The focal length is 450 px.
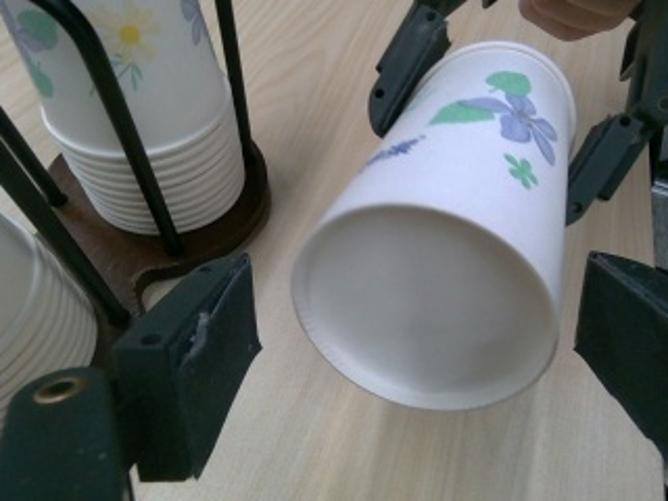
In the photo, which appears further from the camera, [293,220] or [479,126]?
[293,220]

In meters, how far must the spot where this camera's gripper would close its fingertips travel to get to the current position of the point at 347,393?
0.096

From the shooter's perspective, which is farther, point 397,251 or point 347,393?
point 347,393

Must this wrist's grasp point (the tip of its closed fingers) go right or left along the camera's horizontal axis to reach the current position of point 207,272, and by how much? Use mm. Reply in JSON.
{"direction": "left", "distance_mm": 44}

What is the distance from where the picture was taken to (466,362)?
9.1cm

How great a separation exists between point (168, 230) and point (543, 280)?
0.163 meters

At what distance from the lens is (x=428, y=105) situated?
0.108 m

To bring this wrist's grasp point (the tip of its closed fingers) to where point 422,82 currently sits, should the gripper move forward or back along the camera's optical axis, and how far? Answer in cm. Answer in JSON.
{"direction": "forward", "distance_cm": 2.3}

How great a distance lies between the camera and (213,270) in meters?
0.089

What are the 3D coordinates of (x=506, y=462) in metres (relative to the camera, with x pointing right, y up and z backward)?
(0.070, -0.086, -0.176)

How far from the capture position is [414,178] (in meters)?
0.081

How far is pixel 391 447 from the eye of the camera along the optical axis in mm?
179

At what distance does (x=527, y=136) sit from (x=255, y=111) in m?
0.222

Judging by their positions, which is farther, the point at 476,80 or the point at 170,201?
the point at 170,201

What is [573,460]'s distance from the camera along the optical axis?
0.176m

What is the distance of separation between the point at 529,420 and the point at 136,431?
0.168 meters

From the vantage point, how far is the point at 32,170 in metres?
0.207

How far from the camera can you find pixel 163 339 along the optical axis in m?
0.067

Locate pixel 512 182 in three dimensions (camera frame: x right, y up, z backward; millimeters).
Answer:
(34, 13, -83)

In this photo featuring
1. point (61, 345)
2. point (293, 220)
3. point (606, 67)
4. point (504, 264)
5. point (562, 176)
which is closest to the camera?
point (504, 264)

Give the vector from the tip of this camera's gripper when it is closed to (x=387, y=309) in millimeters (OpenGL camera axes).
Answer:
(-9, -5, 21)

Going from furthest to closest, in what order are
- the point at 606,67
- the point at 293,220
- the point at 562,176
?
the point at 606,67
the point at 293,220
the point at 562,176

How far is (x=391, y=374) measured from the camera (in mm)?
100

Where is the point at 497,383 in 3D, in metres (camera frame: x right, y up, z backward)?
(0.034, -0.027, -0.091)

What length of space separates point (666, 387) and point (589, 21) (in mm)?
152

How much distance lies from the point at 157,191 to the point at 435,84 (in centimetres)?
11.3

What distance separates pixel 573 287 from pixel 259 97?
0.723ft
